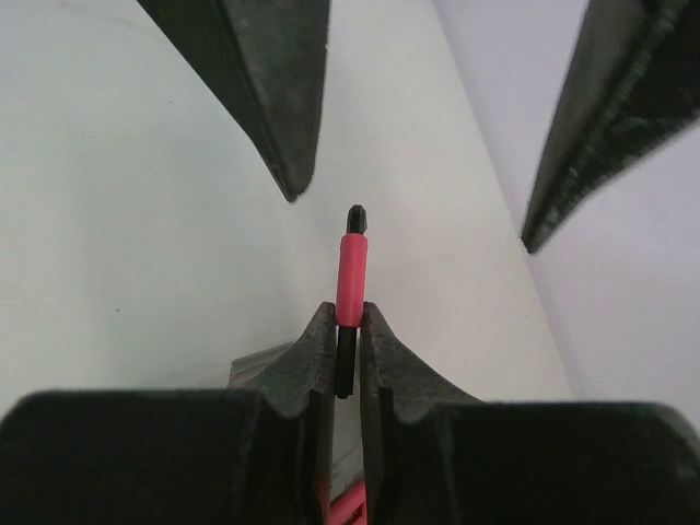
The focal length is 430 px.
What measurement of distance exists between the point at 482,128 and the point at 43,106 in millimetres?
598

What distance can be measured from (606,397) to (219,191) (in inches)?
23.90

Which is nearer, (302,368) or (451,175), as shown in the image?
(302,368)

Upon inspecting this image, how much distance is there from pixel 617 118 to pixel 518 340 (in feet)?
1.661

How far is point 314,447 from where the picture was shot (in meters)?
0.066

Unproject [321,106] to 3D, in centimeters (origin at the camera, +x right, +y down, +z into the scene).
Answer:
(-1.0, -4.7, 12.8)

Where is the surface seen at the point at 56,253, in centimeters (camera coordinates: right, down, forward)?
(-14.0, -0.4, 20.0)

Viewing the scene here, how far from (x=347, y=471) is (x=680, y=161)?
547 mm

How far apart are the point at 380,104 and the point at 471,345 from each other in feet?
0.903

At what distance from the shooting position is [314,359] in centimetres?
9.4

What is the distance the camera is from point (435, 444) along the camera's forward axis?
0.150 feet

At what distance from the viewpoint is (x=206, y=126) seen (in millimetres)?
283

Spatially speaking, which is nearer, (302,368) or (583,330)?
(302,368)

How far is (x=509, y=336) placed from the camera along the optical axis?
52.2cm

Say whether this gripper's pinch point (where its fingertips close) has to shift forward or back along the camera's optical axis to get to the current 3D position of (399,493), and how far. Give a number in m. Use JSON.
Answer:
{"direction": "back", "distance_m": 0.084}

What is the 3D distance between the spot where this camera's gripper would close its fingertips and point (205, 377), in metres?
0.125

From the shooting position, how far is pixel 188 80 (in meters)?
0.284

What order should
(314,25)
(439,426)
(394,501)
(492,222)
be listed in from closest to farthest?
(439,426) < (394,501) < (314,25) < (492,222)

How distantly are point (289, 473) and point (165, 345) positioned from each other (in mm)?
190

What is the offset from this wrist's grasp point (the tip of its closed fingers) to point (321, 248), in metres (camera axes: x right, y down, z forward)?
(-0.023, -0.027, 0.179)

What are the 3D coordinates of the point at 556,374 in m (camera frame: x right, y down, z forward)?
(0.285, 0.158, 0.598)

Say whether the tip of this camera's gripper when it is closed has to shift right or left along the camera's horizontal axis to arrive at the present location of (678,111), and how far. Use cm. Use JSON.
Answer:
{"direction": "right", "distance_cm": 5.7}

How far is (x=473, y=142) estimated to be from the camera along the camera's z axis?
62.7 centimetres

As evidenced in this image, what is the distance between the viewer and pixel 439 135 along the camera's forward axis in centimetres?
54.7

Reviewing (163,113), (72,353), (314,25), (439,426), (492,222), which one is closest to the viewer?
(439,426)

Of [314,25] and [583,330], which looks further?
[583,330]

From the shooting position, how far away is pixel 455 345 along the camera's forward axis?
1.406 ft
